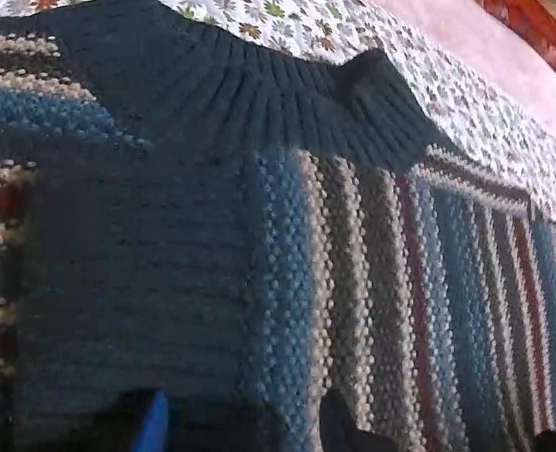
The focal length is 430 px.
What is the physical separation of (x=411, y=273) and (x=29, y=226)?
14.2 centimetres

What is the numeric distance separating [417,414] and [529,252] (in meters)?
0.149

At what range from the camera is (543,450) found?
0.180 meters

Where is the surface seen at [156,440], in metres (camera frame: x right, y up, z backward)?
(-0.030, -0.053, -0.093)

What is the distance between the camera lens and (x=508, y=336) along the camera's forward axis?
0.198m

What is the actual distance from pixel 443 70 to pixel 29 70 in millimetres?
304

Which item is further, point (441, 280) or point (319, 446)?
point (441, 280)

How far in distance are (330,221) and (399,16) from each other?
10.41 inches

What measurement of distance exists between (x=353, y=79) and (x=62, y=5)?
145 mm

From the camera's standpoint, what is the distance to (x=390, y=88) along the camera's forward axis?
0.698 feet

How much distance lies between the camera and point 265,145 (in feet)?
0.545

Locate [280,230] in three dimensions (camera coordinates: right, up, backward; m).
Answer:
(0.001, -0.001, -0.143)

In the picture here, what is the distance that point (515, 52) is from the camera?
19.79 inches

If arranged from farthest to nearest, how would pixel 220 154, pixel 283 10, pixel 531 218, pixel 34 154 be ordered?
pixel 531 218, pixel 283 10, pixel 220 154, pixel 34 154

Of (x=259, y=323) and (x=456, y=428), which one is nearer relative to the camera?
(x=259, y=323)

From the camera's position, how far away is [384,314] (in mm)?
154

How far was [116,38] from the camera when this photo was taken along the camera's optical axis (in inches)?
5.89

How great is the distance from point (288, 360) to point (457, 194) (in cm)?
13.6

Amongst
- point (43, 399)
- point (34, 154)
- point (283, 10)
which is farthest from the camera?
point (283, 10)

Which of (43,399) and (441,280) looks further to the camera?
(441,280)

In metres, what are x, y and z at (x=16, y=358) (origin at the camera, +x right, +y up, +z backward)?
(-0.072, -0.034, -0.097)

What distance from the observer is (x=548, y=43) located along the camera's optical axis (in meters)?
0.589

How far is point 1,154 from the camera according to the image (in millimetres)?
114
